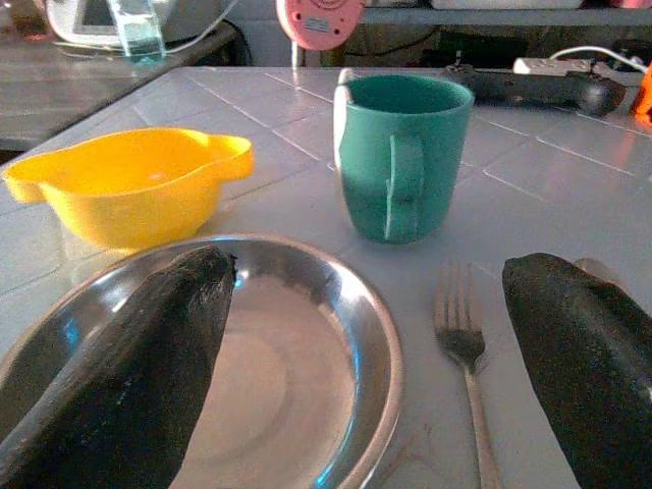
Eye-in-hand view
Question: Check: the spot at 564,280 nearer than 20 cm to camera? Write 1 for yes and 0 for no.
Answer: 1

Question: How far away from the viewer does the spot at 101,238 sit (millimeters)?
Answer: Roughly 241 mm

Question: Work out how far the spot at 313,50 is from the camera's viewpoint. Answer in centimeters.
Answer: Roughly 62.4 cm

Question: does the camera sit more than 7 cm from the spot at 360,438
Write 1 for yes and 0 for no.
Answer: 1

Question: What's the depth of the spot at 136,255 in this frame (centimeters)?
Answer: Roughly 21.8 cm

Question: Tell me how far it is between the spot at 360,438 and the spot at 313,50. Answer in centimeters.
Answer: Roughly 59.2 cm

